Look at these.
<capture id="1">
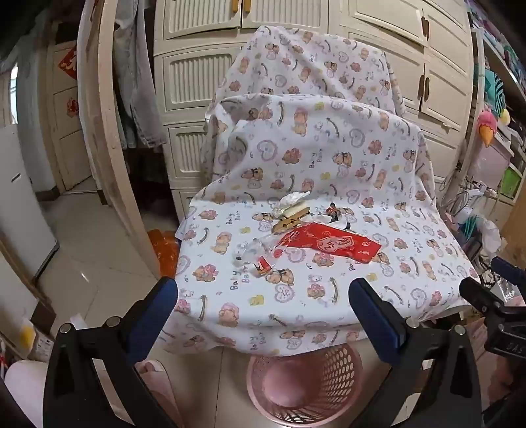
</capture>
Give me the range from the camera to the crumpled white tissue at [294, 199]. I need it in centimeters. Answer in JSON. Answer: {"answer_cm": 33.3}
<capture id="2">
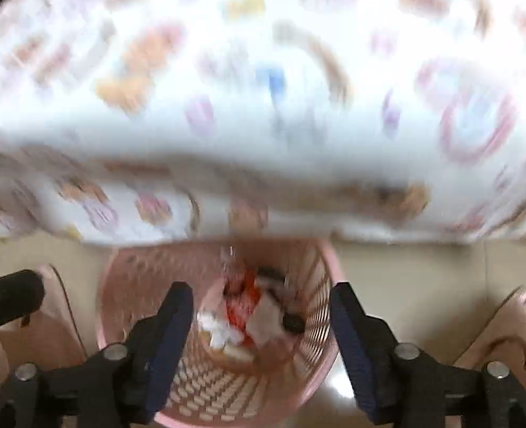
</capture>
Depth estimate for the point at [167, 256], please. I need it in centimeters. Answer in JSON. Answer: {"answer_cm": 38.6}
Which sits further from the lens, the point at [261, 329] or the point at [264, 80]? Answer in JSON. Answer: {"answer": "point at [261, 329]"}
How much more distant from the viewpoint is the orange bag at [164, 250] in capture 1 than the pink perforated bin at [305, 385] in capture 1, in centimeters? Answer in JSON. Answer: {"answer_cm": 26.5}
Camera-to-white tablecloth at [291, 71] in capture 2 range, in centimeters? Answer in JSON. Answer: {"answer_cm": 9.0}
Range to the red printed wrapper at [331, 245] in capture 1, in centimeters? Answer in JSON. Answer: {"answer_cm": 27.9}
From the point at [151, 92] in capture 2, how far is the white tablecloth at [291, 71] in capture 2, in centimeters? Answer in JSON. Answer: {"answer_cm": 4.5}
